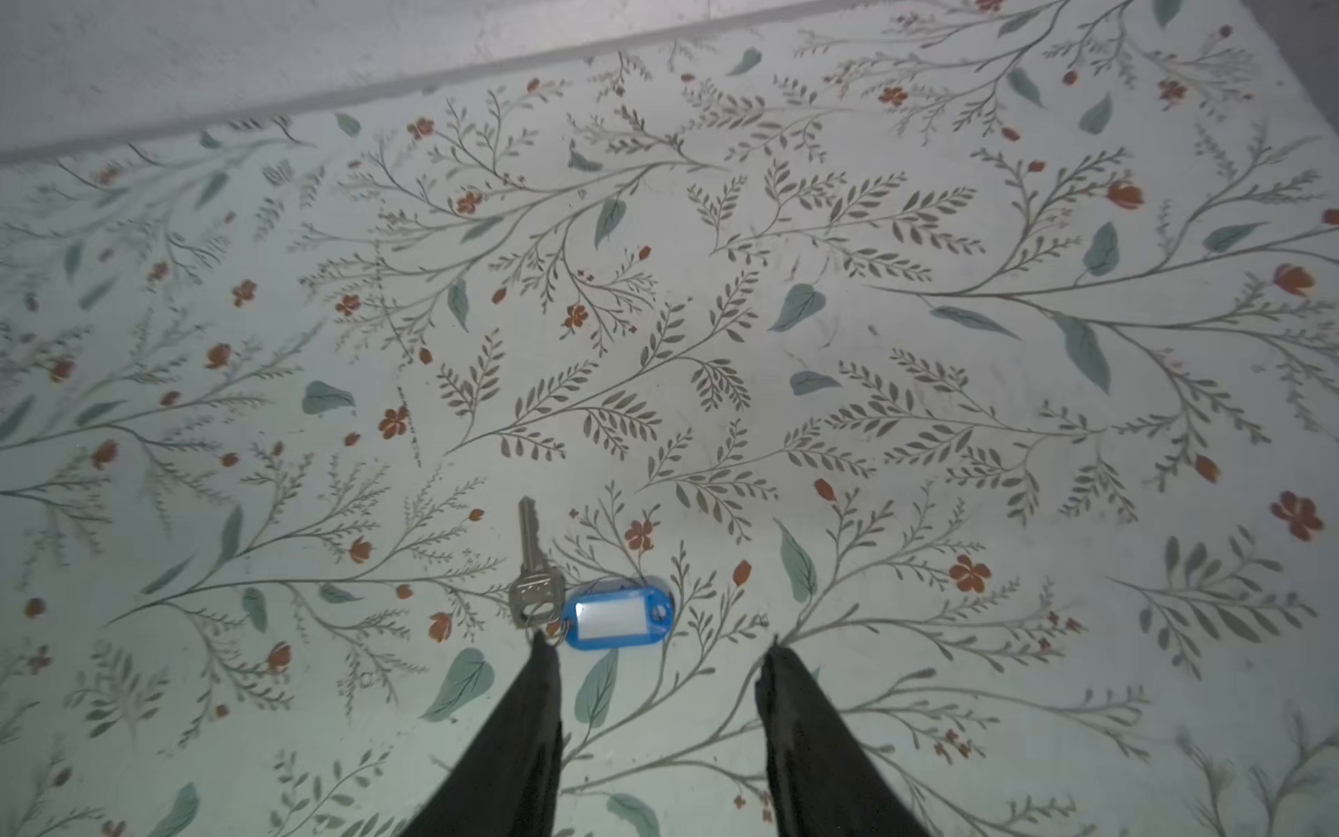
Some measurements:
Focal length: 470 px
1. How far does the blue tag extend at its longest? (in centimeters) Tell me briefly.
Around 4.7 centimetres, longest side.
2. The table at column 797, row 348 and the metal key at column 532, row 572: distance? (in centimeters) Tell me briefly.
16.0 centimetres or so.
